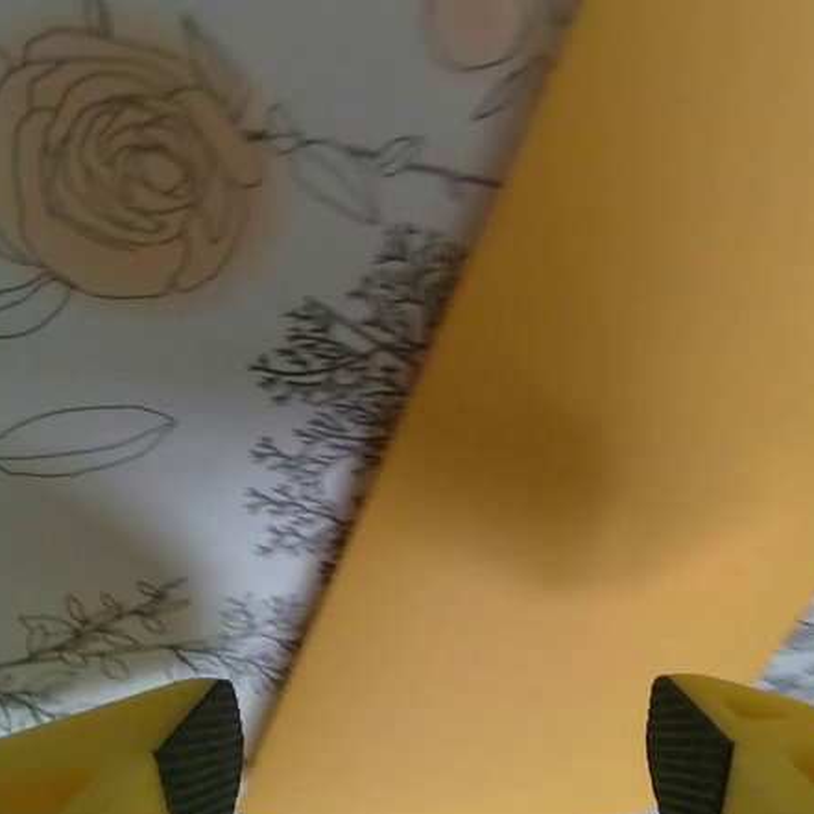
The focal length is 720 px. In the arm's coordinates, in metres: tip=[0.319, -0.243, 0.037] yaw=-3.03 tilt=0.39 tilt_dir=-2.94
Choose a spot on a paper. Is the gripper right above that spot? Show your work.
Paper: at (733, 290)
Going straight down, the gripper lands at: (395, 622)
Offset right in the picture ≈ 0.053 m
Offset up in the picture ≈ 0.046 m
Picture right, in the arm's axes = (cos(yaw), sin(yaw)) = (cos(-3.03), sin(-3.03)) = (-0.994, -0.111)
Picture up, in the arm's axes = (-sin(yaw), cos(yaw)) = (0.111, -0.994)
Move = offset right × picture right + offset up × picture up = 0.053 × (-0.994, -0.111) + 0.046 × (0.111, -0.994) = (-0.048, -0.052) m
Goal = tip + move = (0.319, -0.243) + (-0.048, -0.052) = (0.271, -0.295) m
Length of the move = √((-0.048)² + (-0.052)²) = 0.071 m
Lined up (within 0.02 m)? 0.071 ≥ 0.02, so no
